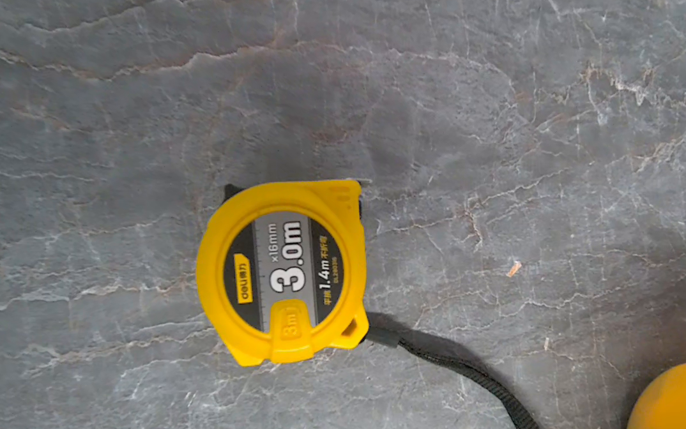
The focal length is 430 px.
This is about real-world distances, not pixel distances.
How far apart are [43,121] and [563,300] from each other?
0.226 metres

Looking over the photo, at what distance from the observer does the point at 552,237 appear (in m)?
0.195

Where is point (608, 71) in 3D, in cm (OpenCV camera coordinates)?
(13.2, -6.6, 20.4)

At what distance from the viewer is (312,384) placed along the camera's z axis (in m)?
0.180

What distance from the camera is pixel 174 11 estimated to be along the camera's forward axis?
185 mm

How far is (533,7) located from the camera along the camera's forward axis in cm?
20.2

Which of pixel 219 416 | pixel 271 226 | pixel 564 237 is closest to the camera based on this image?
pixel 271 226

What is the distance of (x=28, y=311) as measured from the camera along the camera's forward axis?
6.78 inches

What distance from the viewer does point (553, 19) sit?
20.2cm

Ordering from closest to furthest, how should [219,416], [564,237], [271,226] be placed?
[271,226], [219,416], [564,237]

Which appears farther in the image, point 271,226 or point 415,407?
point 415,407

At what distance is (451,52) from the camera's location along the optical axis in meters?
0.196

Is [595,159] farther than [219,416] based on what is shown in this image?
Yes

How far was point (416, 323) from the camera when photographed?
0.186 meters

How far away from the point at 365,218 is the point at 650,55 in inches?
6.56

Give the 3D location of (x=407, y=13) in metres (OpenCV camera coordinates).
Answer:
(0.029, -0.081, 0.195)

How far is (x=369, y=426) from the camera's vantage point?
0.181 meters

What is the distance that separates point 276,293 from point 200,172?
0.199 ft

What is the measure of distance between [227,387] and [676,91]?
0.836 ft

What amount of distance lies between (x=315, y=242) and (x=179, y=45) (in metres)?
0.092

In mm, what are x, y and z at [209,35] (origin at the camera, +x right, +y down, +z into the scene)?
(-50, -64, 186)

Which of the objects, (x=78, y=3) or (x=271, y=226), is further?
(x=78, y=3)
